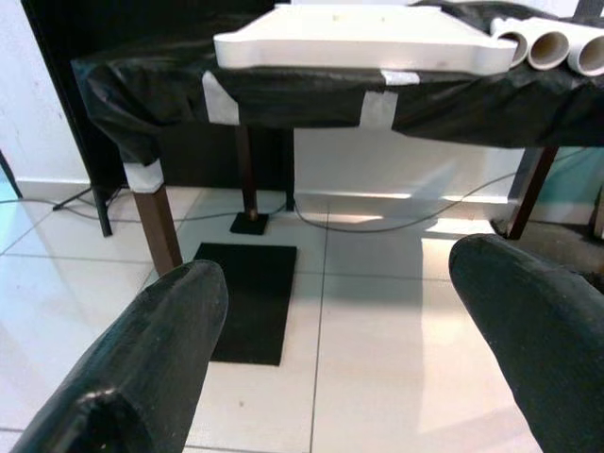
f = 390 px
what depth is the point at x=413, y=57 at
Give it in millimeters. Close to 468 mm.
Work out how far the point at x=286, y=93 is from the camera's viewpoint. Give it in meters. 0.49 m.
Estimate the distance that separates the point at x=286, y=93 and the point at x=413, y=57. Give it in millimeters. I'd say 165 mm.
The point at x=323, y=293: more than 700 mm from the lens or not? Yes
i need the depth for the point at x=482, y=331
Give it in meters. 0.09 m or so.
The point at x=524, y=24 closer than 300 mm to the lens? No
